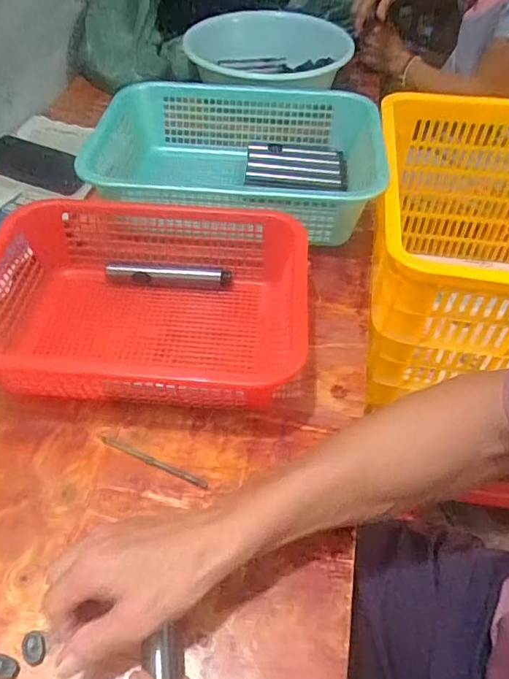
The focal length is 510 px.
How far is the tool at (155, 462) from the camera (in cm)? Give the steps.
Edge pixels: (100, 436), (209, 488)
Physical span parallel to the image plane ≈ 11.2 cm
Span in the image = √((209 - 100)² + (488 - 436)²) = 121 px
Distance from the camera = focal length × physical span / span in the image = 510 × 11.2 / 121 = 47.2 cm
